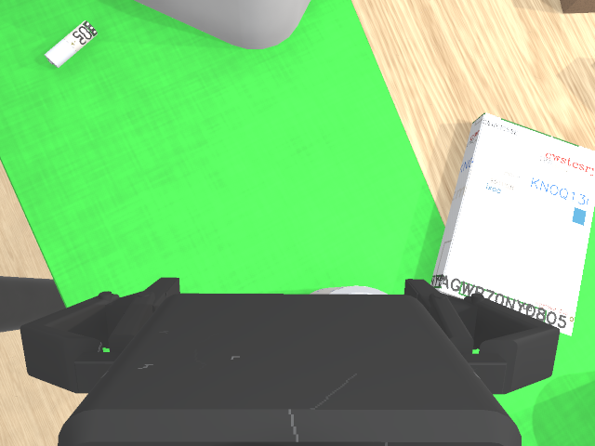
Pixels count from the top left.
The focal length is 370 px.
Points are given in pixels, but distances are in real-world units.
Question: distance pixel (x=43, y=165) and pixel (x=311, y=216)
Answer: ~24.6 cm

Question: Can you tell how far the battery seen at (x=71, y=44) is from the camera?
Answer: ~34.3 cm

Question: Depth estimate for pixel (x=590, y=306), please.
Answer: ~34.8 cm

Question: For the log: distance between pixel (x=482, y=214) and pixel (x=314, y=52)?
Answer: ~22.5 cm

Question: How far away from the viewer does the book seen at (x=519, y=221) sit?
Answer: ~33.4 cm

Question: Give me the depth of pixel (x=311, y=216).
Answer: ~34.3 cm

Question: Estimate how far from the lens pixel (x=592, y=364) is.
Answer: ~33.8 cm

